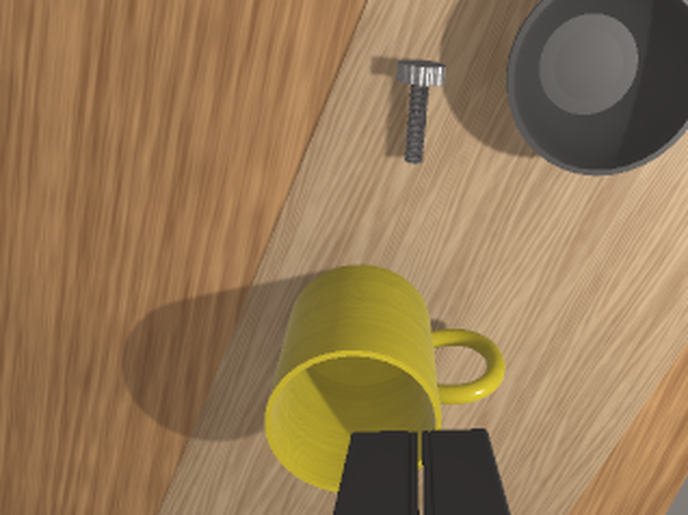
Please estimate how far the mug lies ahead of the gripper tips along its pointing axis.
About 26.0cm
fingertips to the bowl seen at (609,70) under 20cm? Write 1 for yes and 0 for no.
0
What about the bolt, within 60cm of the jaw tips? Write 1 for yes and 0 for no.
1
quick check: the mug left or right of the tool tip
Left
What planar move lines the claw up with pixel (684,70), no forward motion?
Right: 13.3cm, up: 1.3cm
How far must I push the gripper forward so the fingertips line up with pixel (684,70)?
About 25.0cm
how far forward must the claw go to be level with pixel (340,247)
About 26.6cm
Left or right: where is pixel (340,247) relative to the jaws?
Left
